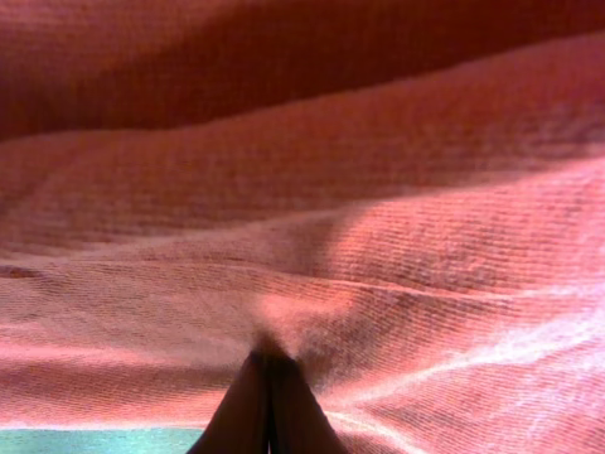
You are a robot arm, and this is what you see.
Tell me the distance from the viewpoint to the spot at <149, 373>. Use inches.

4.1

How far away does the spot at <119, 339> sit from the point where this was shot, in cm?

9.5

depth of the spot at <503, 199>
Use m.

0.058

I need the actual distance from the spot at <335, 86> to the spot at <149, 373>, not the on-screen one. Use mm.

89

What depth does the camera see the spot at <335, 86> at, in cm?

5.4

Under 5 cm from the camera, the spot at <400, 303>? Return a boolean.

false

